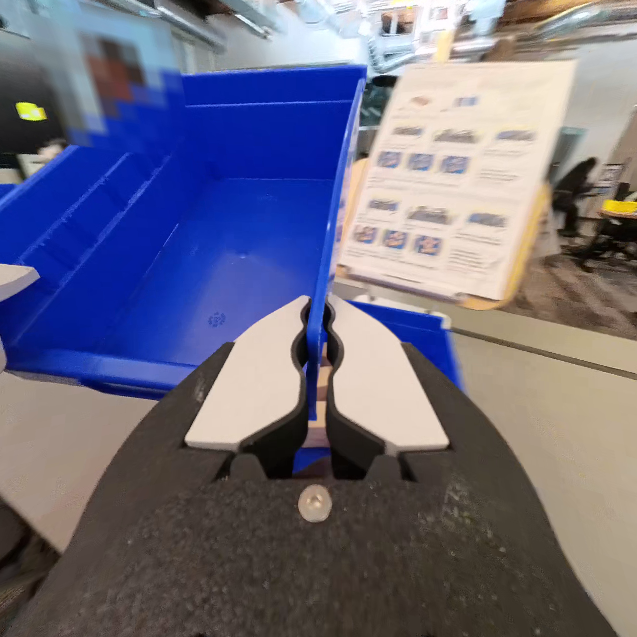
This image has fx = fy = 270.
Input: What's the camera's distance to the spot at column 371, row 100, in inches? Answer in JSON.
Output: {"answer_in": 175.3}
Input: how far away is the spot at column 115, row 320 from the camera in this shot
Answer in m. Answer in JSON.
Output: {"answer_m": 0.232}
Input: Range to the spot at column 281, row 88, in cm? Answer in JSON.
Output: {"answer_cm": 25.8}
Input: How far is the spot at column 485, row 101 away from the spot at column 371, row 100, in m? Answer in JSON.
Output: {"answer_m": 5.183}
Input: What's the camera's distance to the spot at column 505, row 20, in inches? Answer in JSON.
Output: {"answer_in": 152.3}
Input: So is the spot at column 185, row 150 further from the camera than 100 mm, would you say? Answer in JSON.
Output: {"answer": true}
